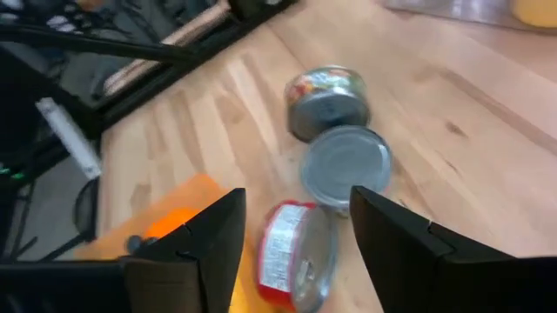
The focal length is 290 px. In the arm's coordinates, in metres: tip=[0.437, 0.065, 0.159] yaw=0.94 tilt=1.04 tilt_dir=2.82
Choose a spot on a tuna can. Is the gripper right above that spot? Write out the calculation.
Tuna can: pixel (325, 91)
Spot straight below the gripper: (383, 283)
Gap right in the picture ~ -0.007 m
Gap up in the picture ~ 0.146 m
Picture right, in the arm's axes = (cos(yaw), sin(yaw)) = (cos(0.94), sin(0.94)) = (0.590, 0.808)
Picture up, in the arm's axes = (-sin(yaw), cos(yaw)) = (-0.808, 0.590)
Move = gap right * picture right + gap up * picture up = -0.007 * (0.590, 0.808) + 0.146 * (-0.808, 0.590) = (-0.122, 0.080) m
Goal = tip + move = (0.437, 0.065) + (-0.122, 0.080) = (0.315, 0.145) m
Length of the move = sqrt((-0.122)**2 + 0.080**2) = 0.146 m
Lined up (within 0.02 m)? 0.146 >= 0.02, so no
